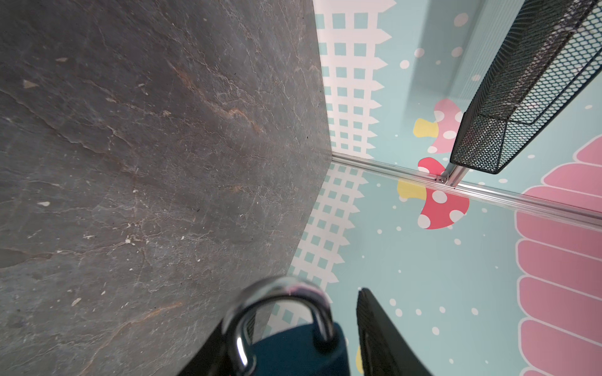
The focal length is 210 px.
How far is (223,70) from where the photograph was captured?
267mm

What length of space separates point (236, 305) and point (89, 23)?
8.37 inches

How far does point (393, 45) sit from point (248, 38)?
0.351m

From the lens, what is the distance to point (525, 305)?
0.561 m

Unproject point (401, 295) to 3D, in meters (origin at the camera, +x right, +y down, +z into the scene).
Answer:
(0.287, 0.319, 0.626)

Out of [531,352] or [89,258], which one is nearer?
[89,258]

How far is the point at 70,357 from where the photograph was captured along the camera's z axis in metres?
0.189

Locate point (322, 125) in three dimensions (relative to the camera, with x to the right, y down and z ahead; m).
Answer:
(0.056, -0.164, 0.654)

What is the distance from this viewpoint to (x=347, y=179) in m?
0.853

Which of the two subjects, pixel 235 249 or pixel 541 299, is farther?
pixel 541 299

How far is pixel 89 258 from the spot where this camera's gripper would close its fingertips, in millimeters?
210

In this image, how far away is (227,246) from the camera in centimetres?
36.0

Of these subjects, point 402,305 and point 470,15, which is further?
point 402,305

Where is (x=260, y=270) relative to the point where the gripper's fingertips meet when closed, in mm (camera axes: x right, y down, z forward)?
(-104, 143, 398)

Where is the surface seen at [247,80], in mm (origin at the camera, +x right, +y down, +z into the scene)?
(-84, -139, 309)

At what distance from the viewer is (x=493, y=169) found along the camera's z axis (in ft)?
1.365

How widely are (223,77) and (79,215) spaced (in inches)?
7.73

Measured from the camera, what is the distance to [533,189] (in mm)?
641

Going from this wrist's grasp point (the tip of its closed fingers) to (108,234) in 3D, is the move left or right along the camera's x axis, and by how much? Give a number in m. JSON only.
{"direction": "left", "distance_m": 0.180}

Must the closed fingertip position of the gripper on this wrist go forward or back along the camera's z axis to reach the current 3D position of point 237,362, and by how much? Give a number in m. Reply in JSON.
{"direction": "back", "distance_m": 0.028}

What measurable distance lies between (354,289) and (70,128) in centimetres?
69.7

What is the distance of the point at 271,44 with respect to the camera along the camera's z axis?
341mm

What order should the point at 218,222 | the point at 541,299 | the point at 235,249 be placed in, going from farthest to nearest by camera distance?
the point at 541,299 → the point at 235,249 → the point at 218,222

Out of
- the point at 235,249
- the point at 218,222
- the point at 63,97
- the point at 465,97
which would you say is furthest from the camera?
the point at 465,97

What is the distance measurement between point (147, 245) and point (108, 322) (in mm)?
74

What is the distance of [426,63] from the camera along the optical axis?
0.482 metres

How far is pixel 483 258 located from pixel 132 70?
0.876m
